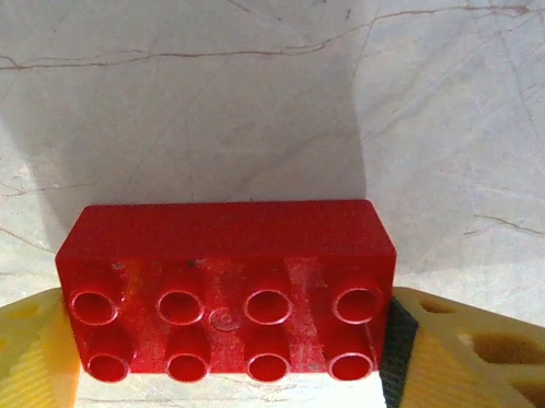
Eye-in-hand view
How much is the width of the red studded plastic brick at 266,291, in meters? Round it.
Around 0.03 meters, I'd say.

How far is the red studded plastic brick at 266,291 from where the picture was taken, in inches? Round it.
3 inches from the camera.

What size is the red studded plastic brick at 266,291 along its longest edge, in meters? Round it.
That's around 0.06 meters.

